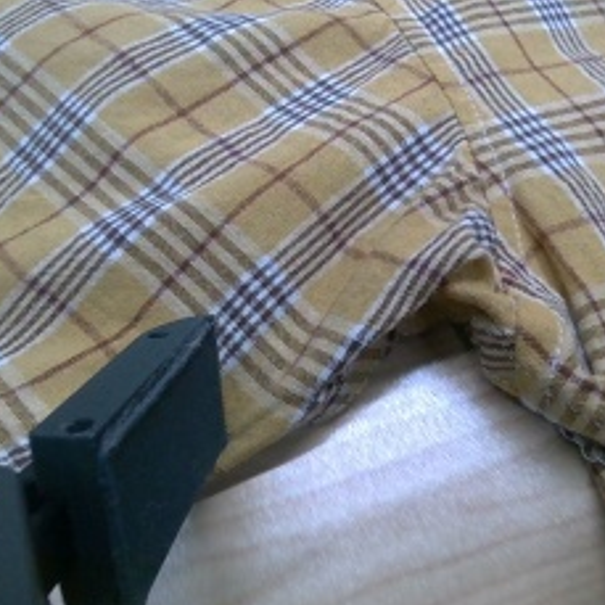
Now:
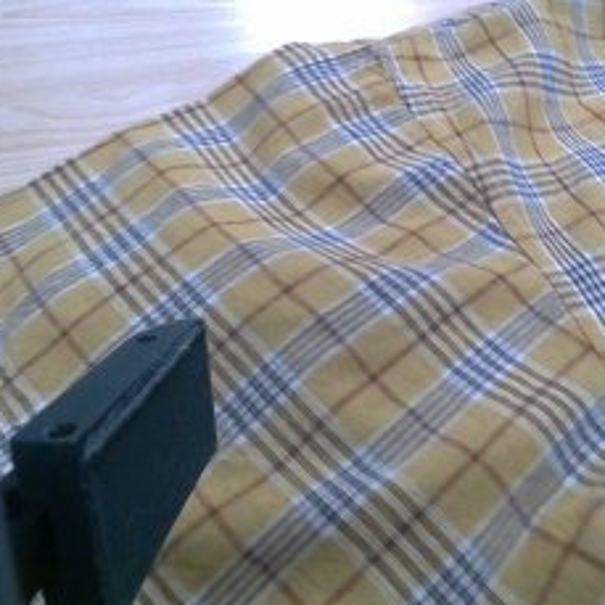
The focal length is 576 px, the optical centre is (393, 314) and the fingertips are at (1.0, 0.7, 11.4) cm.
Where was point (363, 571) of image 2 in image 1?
[156, 296]
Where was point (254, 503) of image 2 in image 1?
[41, 235]
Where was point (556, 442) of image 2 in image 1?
[380, 165]
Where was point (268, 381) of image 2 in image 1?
[62, 119]
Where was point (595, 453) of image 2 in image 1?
[425, 177]
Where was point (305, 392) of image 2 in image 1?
[100, 124]
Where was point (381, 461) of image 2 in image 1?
[180, 184]
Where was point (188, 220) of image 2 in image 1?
out of view
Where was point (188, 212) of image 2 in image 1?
out of view
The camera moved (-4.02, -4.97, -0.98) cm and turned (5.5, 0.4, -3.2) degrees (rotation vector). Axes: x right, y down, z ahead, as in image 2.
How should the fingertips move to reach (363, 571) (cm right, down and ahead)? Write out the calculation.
In image 1: (156, 296)
Lens distortion: small
Corrected for the turn = (156, 296) rotated by (-5.5, -0.4, 3.2) degrees = (151, 338)
Parallax in y = 338 - 571 = -233 px
Pixels from centre = 338 - 314 = 24 px
Depth = (focal length * move down - pixels from centre * move ahead) / parallax = (576 * (-4.97) - 24 * (-0.98)) / (-233) = (-2862.72 - (-23.52)) / (-233) = -2839.2 / (-233) = 12.2 cm
Right of the camera = (x - centre x) * depth / focal length = (363 - 393) * 12.2 / 576 = -0.6 cm
Down from the camera = (y - centre y) * depth / focal length = (571 - 314) * 12.2 / 576 = 5.4 cm
From the fingertips = (right, down, depth) - fingertips = (-0.6, 5.4, 12.2) - (1.0, 0.7, 11.4) = (-1.6, 4.7, 0.8) cm
Is that point where the fingertips would close? no
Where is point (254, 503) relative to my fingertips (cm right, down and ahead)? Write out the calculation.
In image 1: (41, 235)
Lens distortion: small
Corrected for the turn = (41, 235) rotated by (-5.5, -0.4, 3.2) degrees = (42, 271)
Parallax in y = 271 - 503 = -232 px
Pixels from centre = 271 - 314 = -43 px
Depth = (focal length * move down - pixels from centre * move ahead) / parallax = (576 * (-4.97) - (-43) * (-0.98)) / (-232) = (-2862.72 - 42.14) / (-232) = -2904.86 / (-232) = 12.5 cm
Right of the camera = (x - centre x) * depth / focal length = (254 - 393) * 12.5 / 576 = -3.0 cm
Down from the camera = (y - centre y) * depth / focal length = (503 - 314) * 12.5 / 576 = 4.1 cm
From the fingertips = (right, down, depth) - fingertips = (-3.0, 4.1, 12.5) - (1.0, 0.7, 11.4) = (-4.0, 3.4, 1.1) cm
Is that point where the fingertips would close? no
